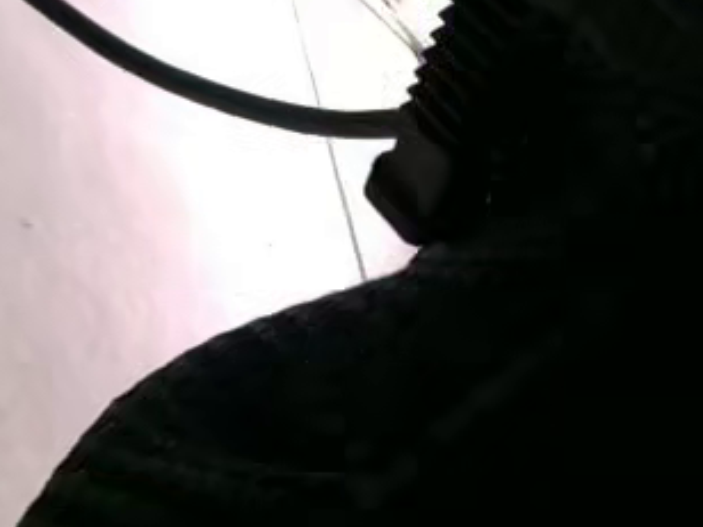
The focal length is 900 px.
Question: Looking at this photo, what's the depth of point column 480, row 10? Round it.
Answer: 4 inches.

Question: Quick one: depth of point column 690, row 17? Round it.
Answer: 3 inches.

Question: Let me know the depth of point column 567, row 26. Round it.
Answer: 3 inches.

Question: Point column 667, row 28 — depth? Round it.
Answer: 3 inches.

Question: How far is point column 402, row 322 from where the picture was taken? Round it.
Answer: 3 inches.

Question: i need the depth for point column 494, row 58
Round it.
Answer: 4 inches.

